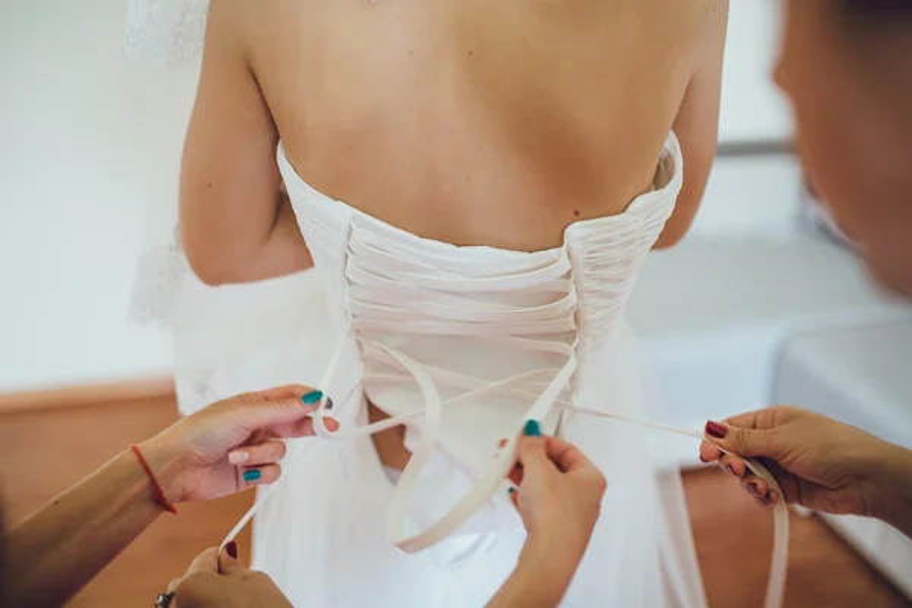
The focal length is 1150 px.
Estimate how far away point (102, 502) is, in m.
0.78
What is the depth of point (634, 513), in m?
1.02
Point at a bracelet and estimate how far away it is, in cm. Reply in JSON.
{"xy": [154, 482], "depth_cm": 81.1}
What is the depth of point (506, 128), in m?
0.76
